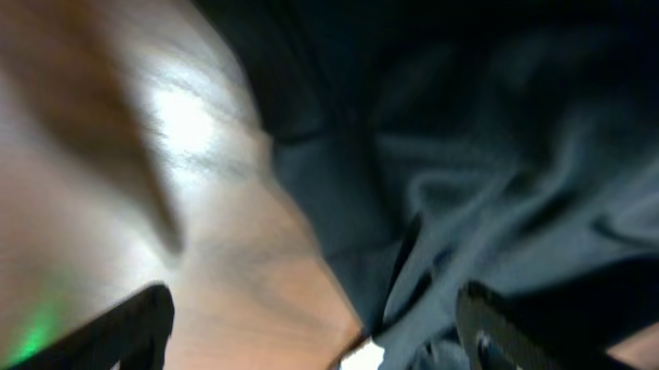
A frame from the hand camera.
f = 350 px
The dark blue garment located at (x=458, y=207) sits 2.4 inches from the gripper's fingertips.
